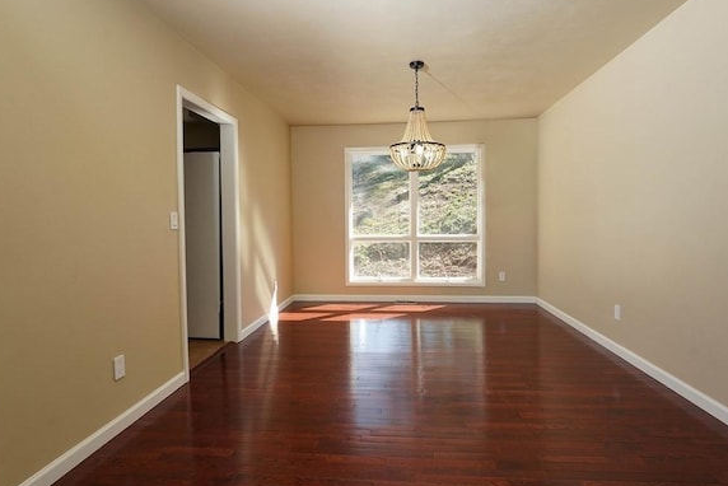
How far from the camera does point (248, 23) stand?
254 centimetres

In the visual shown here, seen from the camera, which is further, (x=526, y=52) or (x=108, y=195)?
(x=526, y=52)

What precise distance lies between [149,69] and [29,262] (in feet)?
4.54

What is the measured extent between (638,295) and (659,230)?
0.57 m

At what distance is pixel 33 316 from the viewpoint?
170 cm

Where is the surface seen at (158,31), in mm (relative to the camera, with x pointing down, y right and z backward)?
(-1353, -1308, -2507)

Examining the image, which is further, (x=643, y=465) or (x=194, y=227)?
(x=194, y=227)

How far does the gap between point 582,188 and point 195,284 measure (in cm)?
388

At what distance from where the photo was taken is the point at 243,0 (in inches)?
89.6

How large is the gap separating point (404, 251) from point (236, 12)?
375 centimetres

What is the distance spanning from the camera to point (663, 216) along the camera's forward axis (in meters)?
2.64

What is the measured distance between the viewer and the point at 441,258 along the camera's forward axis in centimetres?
548

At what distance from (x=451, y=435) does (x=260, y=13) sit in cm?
270

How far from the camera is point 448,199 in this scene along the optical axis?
5407 mm

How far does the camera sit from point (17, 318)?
1634 millimetres

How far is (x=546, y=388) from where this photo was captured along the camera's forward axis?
2.68m

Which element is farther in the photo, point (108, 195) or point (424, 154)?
point (424, 154)

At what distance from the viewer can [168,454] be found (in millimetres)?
2019

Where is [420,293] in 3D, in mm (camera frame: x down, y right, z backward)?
(696, 794, -5517)

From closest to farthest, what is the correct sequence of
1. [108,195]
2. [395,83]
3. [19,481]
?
1. [19,481]
2. [108,195]
3. [395,83]

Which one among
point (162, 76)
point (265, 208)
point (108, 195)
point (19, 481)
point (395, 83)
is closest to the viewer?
point (19, 481)

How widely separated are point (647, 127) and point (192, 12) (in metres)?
3.16

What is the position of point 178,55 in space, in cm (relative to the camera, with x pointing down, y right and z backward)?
(-130, -128, -273)
